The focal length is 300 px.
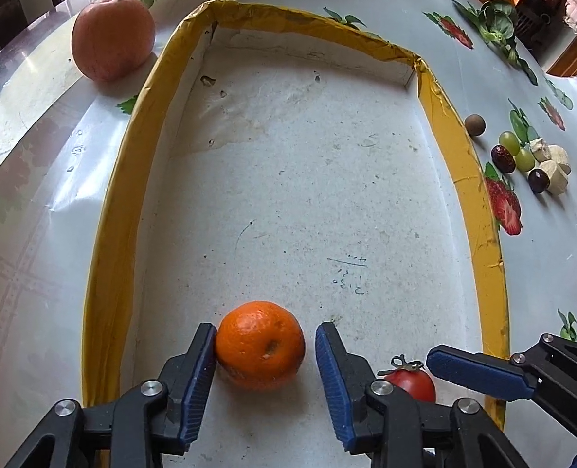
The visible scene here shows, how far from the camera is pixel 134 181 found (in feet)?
0.37

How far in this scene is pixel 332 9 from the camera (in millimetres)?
250

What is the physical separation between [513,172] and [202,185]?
0.917 ft

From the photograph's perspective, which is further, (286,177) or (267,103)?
(267,103)

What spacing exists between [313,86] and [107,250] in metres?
0.19

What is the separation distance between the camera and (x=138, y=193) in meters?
0.12

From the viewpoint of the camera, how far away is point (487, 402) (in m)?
0.12

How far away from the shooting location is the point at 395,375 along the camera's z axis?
0.383ft

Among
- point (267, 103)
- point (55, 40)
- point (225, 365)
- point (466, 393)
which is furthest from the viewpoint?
point (55, 40)

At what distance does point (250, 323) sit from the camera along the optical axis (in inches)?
4.05

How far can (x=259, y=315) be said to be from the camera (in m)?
0.11

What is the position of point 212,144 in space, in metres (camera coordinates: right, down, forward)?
(-0.044, -0.054, 0.168)

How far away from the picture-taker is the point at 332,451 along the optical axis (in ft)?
0.37

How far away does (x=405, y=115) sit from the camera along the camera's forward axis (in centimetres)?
21.9

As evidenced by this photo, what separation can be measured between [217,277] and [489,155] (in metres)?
0.27

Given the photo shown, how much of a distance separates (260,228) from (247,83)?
0.374 ft

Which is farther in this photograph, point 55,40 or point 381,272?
point 55,40

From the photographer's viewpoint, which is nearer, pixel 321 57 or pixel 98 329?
pixel 98 329

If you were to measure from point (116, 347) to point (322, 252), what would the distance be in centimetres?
10.8

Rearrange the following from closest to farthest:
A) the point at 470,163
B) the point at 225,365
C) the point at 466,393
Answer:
the point at 225,365
the point at 466,393
the point at 470,163

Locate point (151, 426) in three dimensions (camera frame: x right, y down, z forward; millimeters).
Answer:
(-35, 50, 60)

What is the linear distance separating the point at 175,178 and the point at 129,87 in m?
0.10

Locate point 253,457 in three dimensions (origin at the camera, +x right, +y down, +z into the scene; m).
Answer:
(-0.014, 0.099, 0.106)
